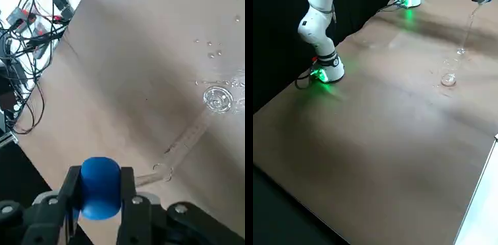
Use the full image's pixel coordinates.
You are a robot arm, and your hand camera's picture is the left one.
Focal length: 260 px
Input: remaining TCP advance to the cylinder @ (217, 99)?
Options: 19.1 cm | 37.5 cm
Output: 37.5 cm
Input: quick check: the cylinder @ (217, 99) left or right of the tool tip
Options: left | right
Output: right
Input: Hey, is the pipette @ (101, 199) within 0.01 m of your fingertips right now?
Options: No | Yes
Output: No
